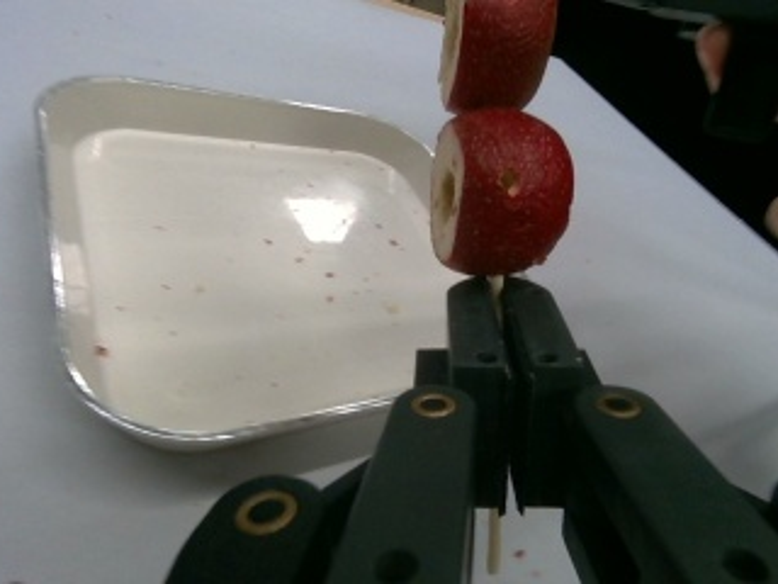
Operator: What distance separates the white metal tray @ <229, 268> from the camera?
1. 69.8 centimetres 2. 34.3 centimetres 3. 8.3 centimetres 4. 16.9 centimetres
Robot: 4
